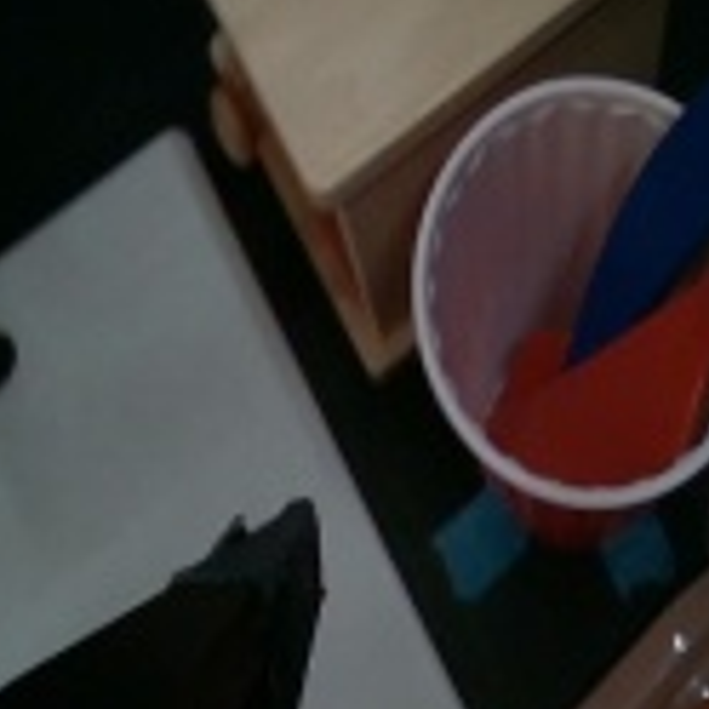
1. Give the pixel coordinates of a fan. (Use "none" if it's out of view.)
none
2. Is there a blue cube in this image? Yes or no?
no
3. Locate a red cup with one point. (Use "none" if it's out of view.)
(506, 208)
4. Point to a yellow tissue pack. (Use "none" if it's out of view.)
none
